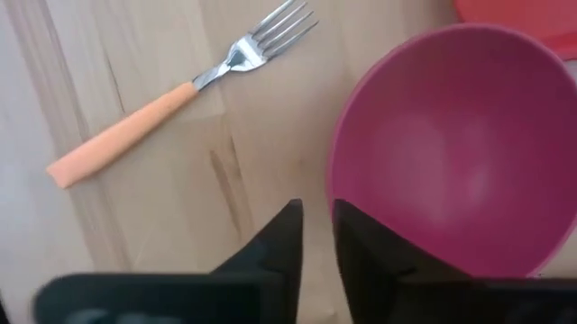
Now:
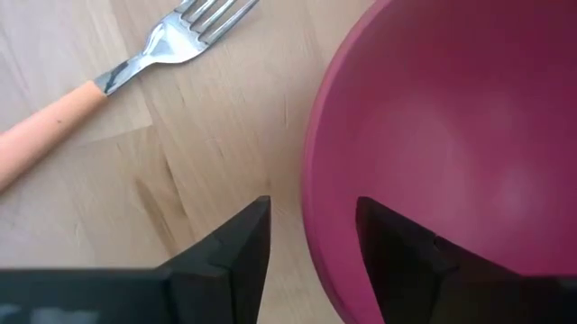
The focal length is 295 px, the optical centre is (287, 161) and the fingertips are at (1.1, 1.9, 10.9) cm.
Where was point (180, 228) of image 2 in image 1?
[237, 186]
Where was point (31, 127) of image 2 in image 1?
[151, 109]
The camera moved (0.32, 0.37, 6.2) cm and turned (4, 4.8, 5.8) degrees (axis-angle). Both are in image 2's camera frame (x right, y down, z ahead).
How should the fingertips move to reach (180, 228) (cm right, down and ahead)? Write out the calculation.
Same point in image 1: (237, 186)
Lens distortion: small
Corrected for the turn = (237, 186) rotated by (-4, -4.8, -5.8) degrees = (215, 214)
Shift in x = 215 − 180 = 35 px
Pixels from centre = 215 − 287 = -72 px
Depth = (focal length × move right − pixels from centre × move ahead) ÷ shift = (295 × 0.32 − (-72) × 6.2) ÷ 35 = (94.4 − (-446.4)) ÷ 35 = 540.8 ÷ 35 = 15.5 cm
Right of the camera = (x − centre x) × depth ÷ focal length = (180 − 287) × 15.5 ÷ 295 = -5.6 cm
Down from the camera = (y − centre y) × depth ÷ focal length = (228 − 161) × 15.5 ÷ 295 = 3.5 cm
Offset = (right, down, depth) − fingertips = (-5.6, 3.5, 15.5) − (1.1, 1.9, 10.9) = (-6.7, 1.6, 4.6) cm
Would the fingertips close on that exact spot? no
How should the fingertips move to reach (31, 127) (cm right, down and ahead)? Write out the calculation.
Same point in image 1: (151, 109)
Lens distortion: small
Corrected for the turn = (151, 109) rotated by (-4, -4.8, -5.8) degrees = (117, 144)
Shift in x = 117 − 31 = 86 px
Pixels from centre = 117 − 287 = -170 px
Depth = (focal length × move right − pixels from centre × move ahead) ÷ shift = (295 × 0.32 − (-170) × 6.2) ÷ 86 = (94.4 − (-1054)) ÷ 86 = 1148.4 ÷ 86 = 13.4 cm
Right of the camera ≈ -11.8 cm
Down from the camera ≈ -1.5 cm
Offset = (right, down, depth) − fingertips = (-11.8, -1.5, 13.4) − (1.1, 1.9, 10.9) = (-12.9, -3.4, 2.5) cm
Would the fingertips close on that exact spot? no
